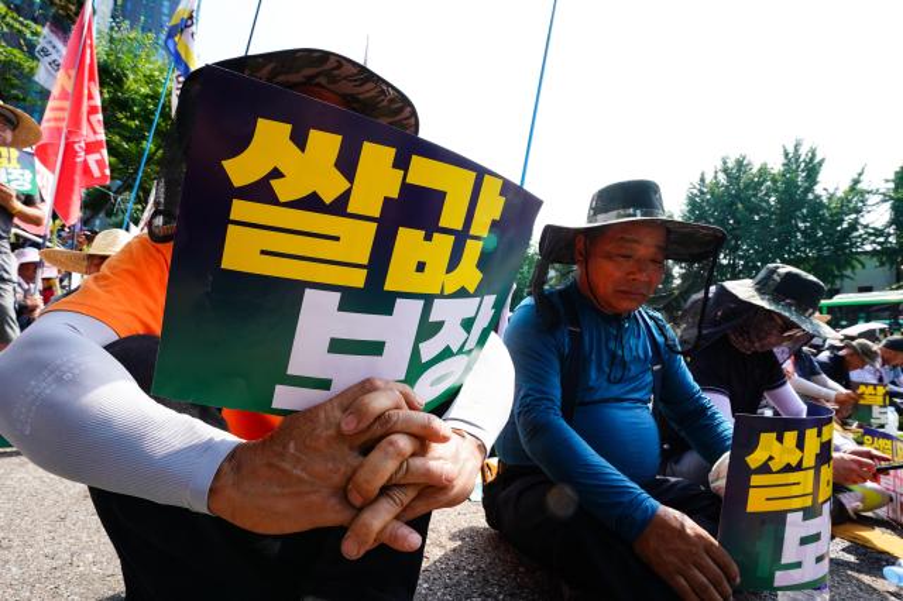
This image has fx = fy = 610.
The estimated width of the blue long-sleeve jacket is 0.47 m.
Measured in 3D, the distance from the white arm sleeve @ (486, 394) to the straw hat @ (95, 250) is 1.89 m.
Comparing how far the straw hat @ (95, 250) and the placard with korean lettering @ (328, 254) are from the camera, the farther is the straw hat.
